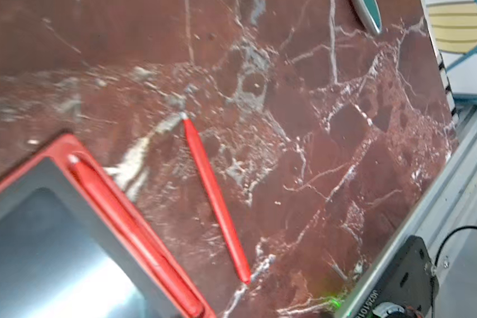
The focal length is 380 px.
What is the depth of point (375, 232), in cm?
34.6
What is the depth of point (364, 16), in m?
0.326
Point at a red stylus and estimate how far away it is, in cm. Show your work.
Position in the image: (196, 148)
Endpoints: (183, 113), (247, 282)
Apparent span = √((247 − 183)² + (282 − 113)²) = 181 px
Physical span ≈ 11.7 cm
Depth = focal length × physical span ÷ apparent span = 380 × 11.7 ÷ 181 = 24.6 cm
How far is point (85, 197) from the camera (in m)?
0.195
